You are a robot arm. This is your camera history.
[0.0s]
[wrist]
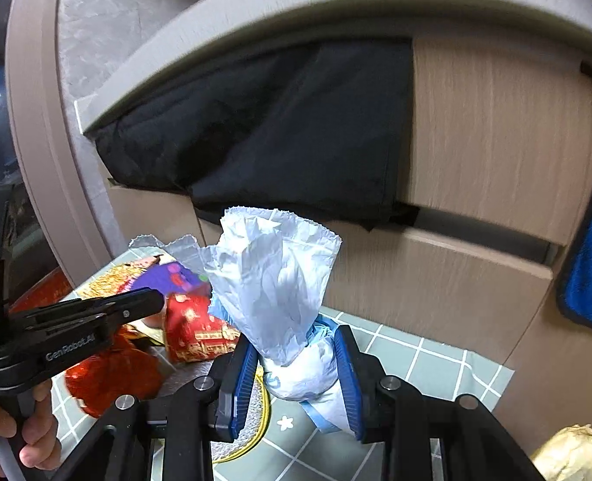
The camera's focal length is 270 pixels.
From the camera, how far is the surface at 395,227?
8.7in
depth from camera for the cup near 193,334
8.7in
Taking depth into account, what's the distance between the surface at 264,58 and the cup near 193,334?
10.1in
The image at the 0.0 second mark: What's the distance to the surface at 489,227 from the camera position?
6.9in
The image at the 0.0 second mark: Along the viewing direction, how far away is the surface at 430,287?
8.5in
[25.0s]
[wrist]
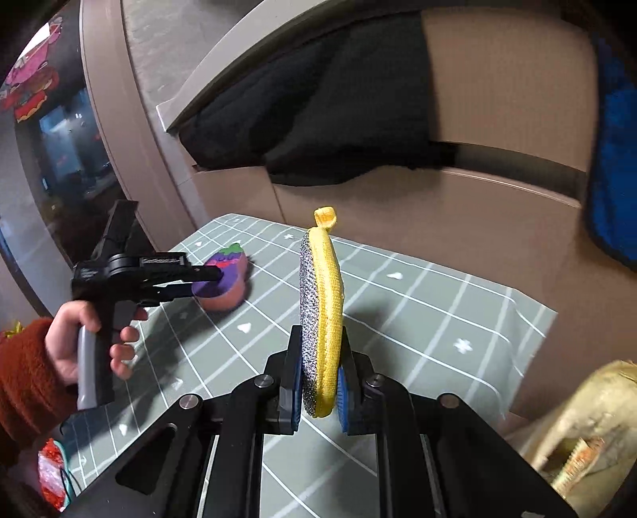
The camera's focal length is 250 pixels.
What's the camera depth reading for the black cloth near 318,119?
9.0in
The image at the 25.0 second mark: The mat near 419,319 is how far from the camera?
8.2in
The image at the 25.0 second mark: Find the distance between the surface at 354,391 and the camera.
3.0in
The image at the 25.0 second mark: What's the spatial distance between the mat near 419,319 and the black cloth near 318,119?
9.0in
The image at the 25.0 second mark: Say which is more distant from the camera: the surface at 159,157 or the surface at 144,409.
the surface at 159,157
